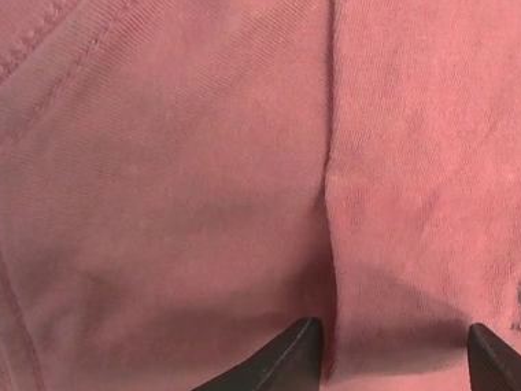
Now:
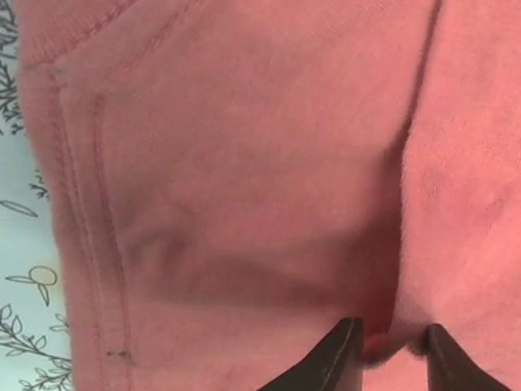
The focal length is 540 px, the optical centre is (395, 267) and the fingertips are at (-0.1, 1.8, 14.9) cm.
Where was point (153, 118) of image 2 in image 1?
[47, 188]
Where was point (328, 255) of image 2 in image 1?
[259, 303]
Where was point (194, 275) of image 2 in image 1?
[114, 347]
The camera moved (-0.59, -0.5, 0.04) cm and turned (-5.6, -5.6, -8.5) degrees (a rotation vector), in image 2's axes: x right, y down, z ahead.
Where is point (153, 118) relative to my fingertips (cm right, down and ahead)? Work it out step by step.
Same point in image 1: (47, 188)
Lens distortion: small, but the shift is too small to rely on once the turn is undone
Estimated depth ≈ 12.0 cm
Right of the camera = (x − centre x) × depth ÷ focal length = (153 − 395) × 12.0 ÷ 540 = -5.4 cm
Down from the camera = (y − centre y) × depth ÷ focal length = (118 − 267) × 12.0 ÷ 540 = -3.3 cm
From the fingertips = (right, down, depth) − fingertips = (-5.4, -3.3, 12.0) − (-0.1, 1.8, 14.9) = (-5.3, -5.1, -2.9) cm
If I closed now, would that point be between the fingertips? no
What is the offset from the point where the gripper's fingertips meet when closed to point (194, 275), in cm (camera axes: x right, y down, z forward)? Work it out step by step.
Same point in image 1: (114, 347)
Lens distortion: small
Corrected for the turn = (114, 347) rotated by (5.6, 5.6, 8.5) degrees = (175, 255)
Disparity in y = 255 − 275 = -20 px
Pixels from centre = 255 − 267 = -12 px
Depth = (focal length × move down − pixels from centre × move ahead) ÷ disparity = (540 × (-0.5) − (-12) × 0.04) ÷ (-20) = (-270 − (-0.48)) ÷ (-20) = -269.52 ÷ (-20) = 13.5 cm
Right of the camera = (x − centre x) × depth ÷ focal length = (194 − 395) × 13.5 ÷ 540 = -5.0 cm
Down from the camera = (y − centre y) × depth ÷ focal length = (275 − 267) × 13.5 ÷ 540 = 0.2 cm
From the fingertips = (right, down, depth) − fingertips = (-5.0, 0.2, 13.5) − (-0.1, 1.8, 14.9) = (-4.9, -1.6, -1.4) cm
If I closed now, would that point be between the fingertips? no
